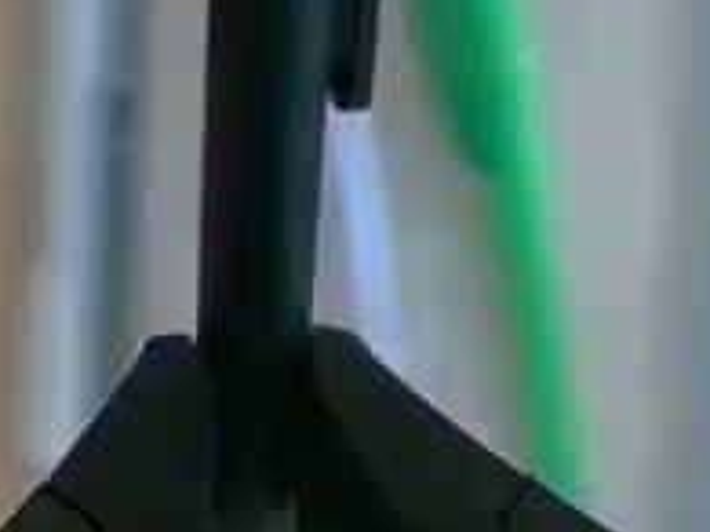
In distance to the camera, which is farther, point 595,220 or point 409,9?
point 595,220

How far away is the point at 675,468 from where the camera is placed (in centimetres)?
25.2

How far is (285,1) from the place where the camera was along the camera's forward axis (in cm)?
9.2

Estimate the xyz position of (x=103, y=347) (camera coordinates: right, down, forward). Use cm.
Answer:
(-4.0, 1.3, 18.6)

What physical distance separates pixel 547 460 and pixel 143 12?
0.11 metres

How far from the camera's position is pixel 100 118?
0.18m

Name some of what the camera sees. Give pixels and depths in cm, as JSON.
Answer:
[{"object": "dark pen", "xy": [271, 23], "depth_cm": 9.3}]

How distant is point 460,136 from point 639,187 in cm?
4.5

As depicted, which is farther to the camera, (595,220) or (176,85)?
(595,220)

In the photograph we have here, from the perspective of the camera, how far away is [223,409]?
0.10 metres

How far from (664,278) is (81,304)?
120mm

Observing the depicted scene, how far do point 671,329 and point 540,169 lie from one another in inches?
2.05

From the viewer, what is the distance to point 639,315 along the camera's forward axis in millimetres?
243

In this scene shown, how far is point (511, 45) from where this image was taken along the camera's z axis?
209mm

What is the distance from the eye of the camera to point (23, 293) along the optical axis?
178 millimetres

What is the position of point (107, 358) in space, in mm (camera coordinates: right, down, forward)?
(-40, 15, 187)

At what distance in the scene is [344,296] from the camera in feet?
0.67
